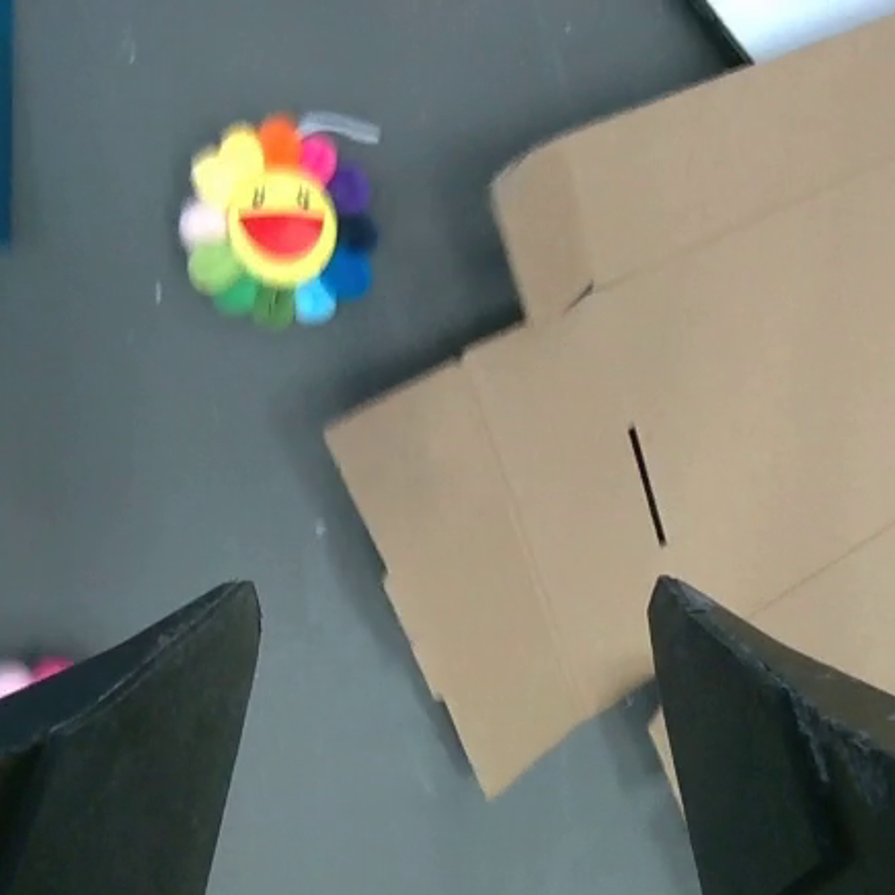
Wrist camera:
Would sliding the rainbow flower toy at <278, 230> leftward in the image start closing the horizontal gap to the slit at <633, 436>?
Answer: no
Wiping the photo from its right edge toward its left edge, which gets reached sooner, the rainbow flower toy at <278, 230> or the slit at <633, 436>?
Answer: the slit
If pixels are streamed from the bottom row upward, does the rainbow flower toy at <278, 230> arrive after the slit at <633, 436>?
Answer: yes
